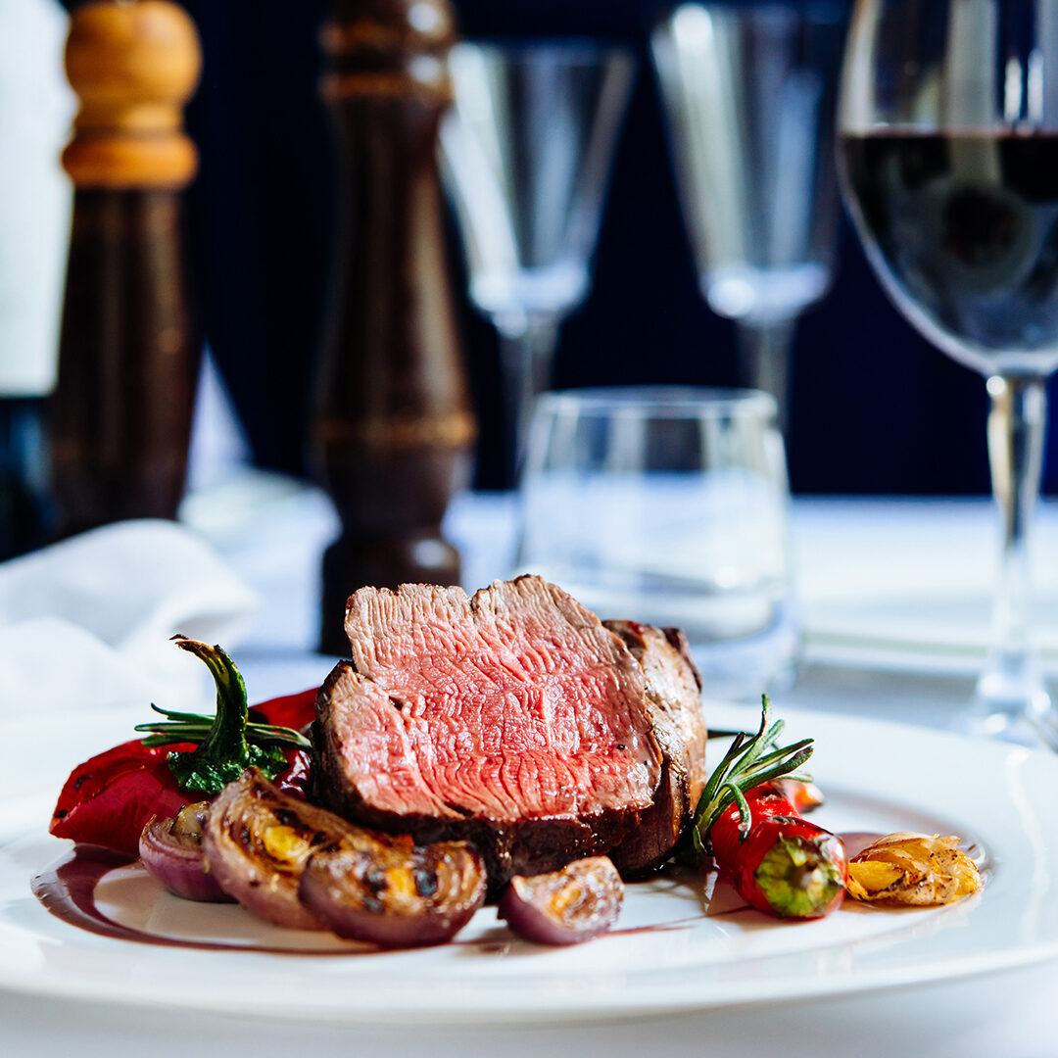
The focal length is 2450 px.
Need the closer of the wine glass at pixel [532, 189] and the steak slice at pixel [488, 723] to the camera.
I'd say the steak slice.
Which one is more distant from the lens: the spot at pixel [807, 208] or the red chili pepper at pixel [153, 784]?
Farther: the spot at pixel [807, 208]
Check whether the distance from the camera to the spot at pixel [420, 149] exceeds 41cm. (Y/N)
Y
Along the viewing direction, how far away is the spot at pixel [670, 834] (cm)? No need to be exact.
I'd say 54cm.
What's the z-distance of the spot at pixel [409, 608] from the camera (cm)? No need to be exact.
Estimated at 58cm.
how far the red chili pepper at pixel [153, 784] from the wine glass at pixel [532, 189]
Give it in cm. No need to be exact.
It comes to 48cm.
